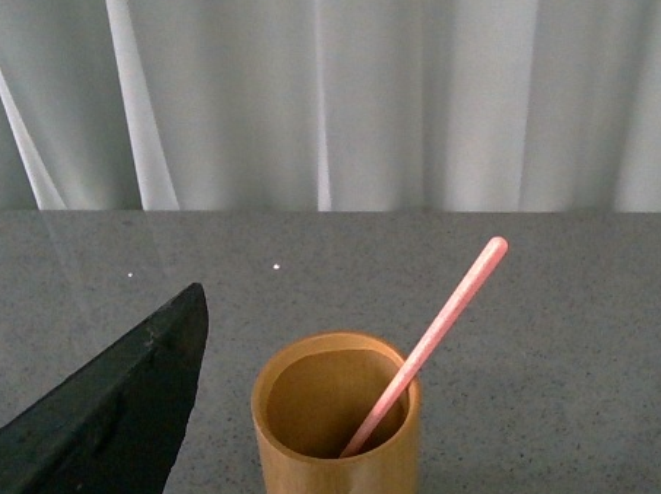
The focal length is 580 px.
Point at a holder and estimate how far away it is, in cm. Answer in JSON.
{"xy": [336, 432], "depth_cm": 33.2}
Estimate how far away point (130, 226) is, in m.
0.65
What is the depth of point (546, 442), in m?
0.41
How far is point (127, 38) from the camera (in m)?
0.54
